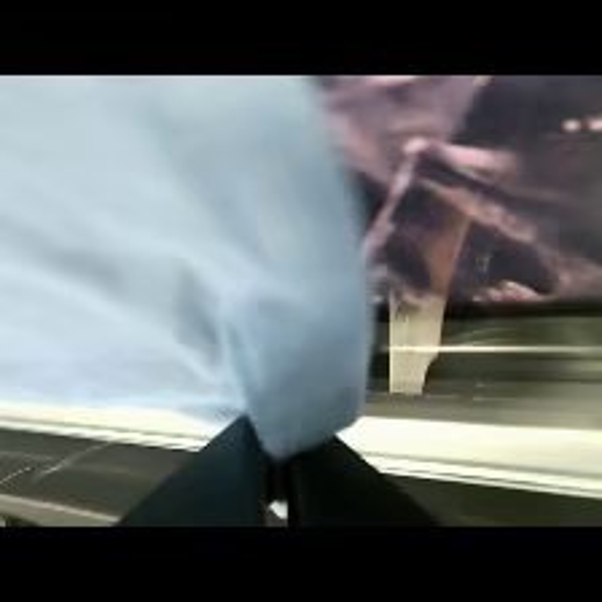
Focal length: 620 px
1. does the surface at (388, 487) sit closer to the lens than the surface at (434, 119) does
No.
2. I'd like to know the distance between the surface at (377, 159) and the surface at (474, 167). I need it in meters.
0.017
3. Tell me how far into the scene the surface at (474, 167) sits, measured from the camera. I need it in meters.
0.107
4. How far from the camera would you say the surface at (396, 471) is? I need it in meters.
0.224
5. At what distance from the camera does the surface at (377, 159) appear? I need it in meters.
0.112
